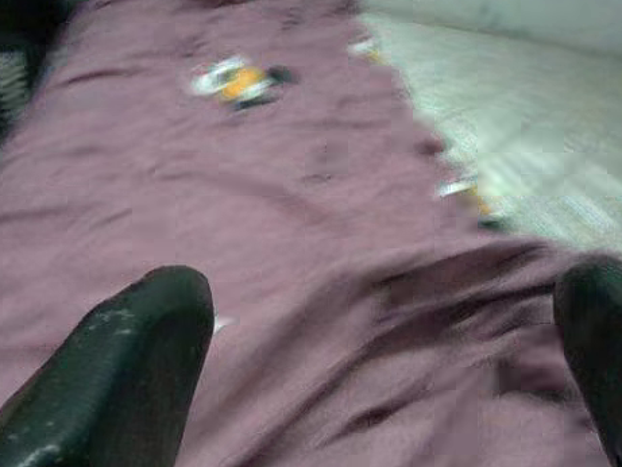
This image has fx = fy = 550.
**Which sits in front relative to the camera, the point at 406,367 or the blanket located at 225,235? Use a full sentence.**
Checking the point at 406,367 against the blanket located at 225,235, the one with less depth is the point at 406,367.

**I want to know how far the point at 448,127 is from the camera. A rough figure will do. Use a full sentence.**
The distance from the camera to the point at 448,127 comes out to 74 centimeters.

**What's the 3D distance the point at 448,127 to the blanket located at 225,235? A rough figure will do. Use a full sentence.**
The distance from the point at 448,127 to the blanket located at 225,235 is 44 centimeters.

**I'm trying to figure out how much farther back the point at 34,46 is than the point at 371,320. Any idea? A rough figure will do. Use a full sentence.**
The depth of the point at 34,46 exceeds that of the point at 371,320 by 68 centimeters.

